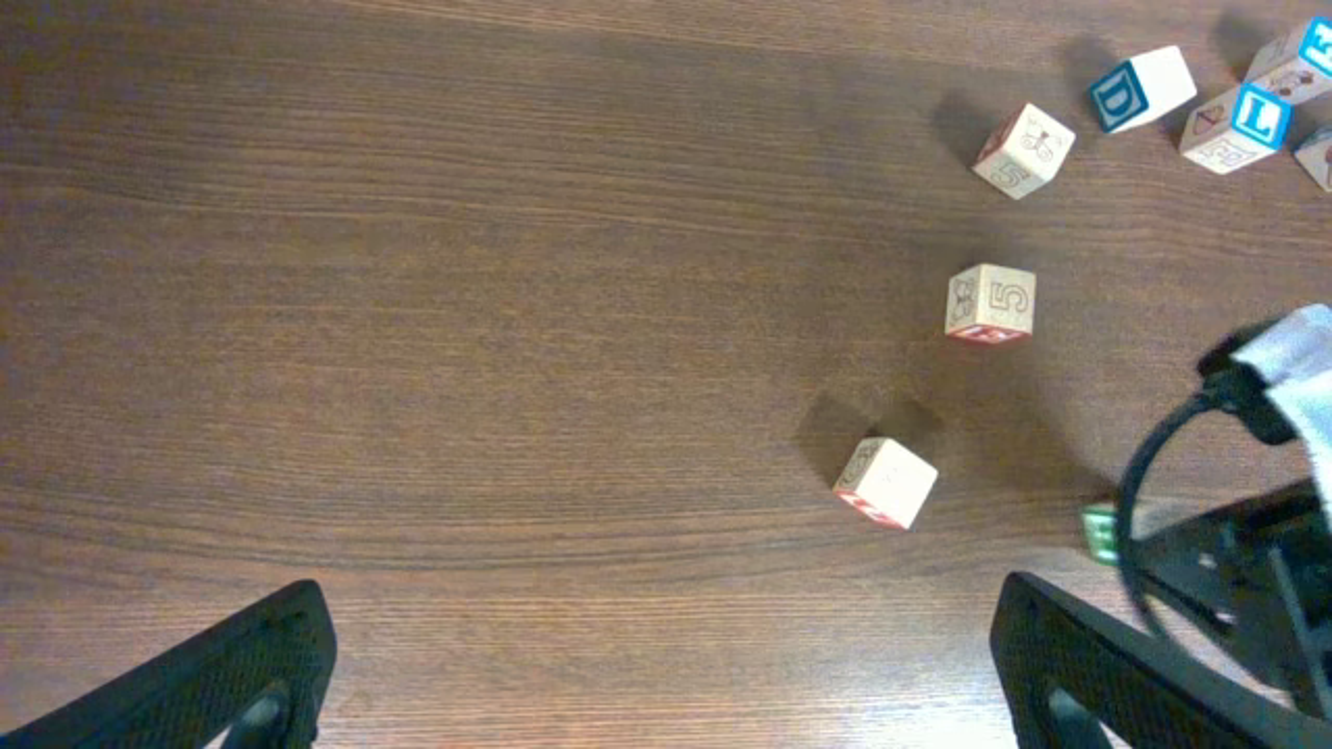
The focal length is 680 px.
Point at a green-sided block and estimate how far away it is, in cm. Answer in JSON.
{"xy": [1097, 512], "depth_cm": 34.9}
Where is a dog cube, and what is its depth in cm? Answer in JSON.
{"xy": [1145, 86], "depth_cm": 35.2}
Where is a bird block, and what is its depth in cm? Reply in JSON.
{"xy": [991, 292], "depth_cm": 32.4}
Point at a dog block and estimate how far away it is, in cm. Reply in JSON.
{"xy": [1293, 63], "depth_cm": 37.2}
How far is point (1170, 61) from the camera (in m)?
0.355
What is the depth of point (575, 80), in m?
0.342
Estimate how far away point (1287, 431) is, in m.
0.237
